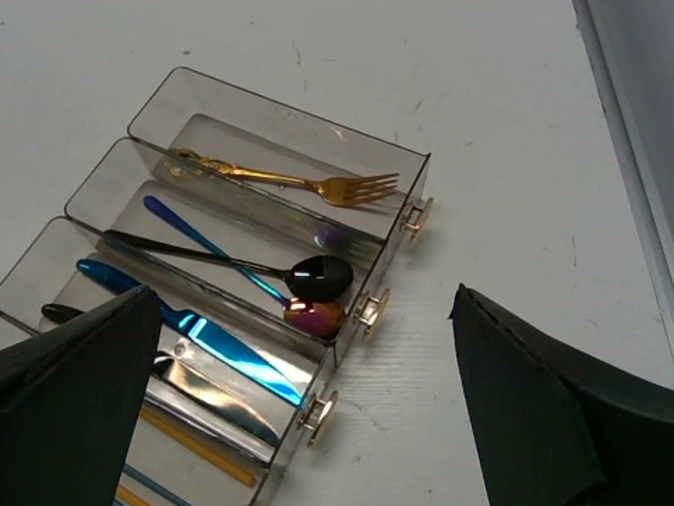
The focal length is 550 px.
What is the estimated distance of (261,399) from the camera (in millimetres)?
390

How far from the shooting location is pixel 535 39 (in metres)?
0.522

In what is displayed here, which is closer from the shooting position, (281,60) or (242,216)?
(242,216)

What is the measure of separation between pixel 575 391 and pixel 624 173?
1.492 feet

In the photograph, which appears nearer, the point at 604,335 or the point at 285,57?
the point at 604,335

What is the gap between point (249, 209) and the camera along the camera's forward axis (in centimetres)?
45.5

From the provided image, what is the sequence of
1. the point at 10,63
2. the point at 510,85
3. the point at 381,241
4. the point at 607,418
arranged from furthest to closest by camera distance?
the point at 10,63, the point at 510,85, the point at 381,241, the point at 607,418

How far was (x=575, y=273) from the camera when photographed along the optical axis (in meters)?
0.422

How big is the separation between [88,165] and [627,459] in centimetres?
49.9

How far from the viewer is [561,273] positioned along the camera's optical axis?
42.3 cm

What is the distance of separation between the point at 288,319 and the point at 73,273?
0.604 ft

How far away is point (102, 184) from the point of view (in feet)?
1.520

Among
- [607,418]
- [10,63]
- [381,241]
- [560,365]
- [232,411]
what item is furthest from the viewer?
[10,63]

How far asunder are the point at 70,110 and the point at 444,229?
362 mm

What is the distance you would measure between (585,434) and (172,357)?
36.8 centimetres

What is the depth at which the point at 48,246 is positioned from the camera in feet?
1.465

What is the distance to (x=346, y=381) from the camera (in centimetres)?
39.6

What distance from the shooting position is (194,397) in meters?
0.392

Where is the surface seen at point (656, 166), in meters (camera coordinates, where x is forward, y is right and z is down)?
(0.481, 0.282, -0.076)

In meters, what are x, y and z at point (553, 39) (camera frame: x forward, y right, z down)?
(0.522, 0.209, -0.206)

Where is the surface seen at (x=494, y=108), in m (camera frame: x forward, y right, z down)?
(0.490, 0.142, -0.131)

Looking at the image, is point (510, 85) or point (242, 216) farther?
point (510, 85)

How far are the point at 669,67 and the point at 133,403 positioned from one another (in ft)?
1.740
